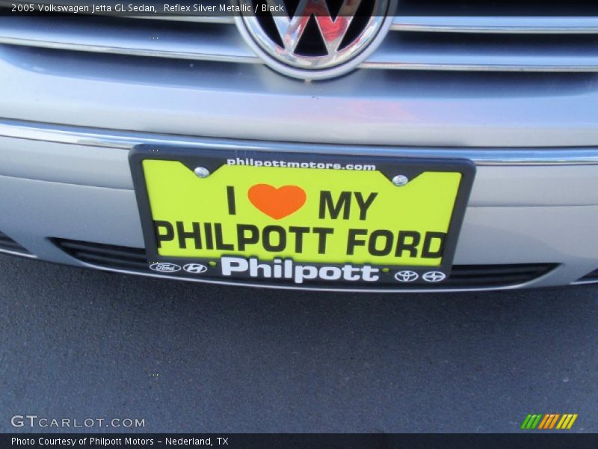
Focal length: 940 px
**i need the depth for the yellow license plate
I need it in meters.**
0.902 m.

**What is the distance between the camera and the black bumper vent at 457,276? I need it in meters.**
0.978 m.

**How long is the yellow license plate please? I need it in meters.**
0.306 m.

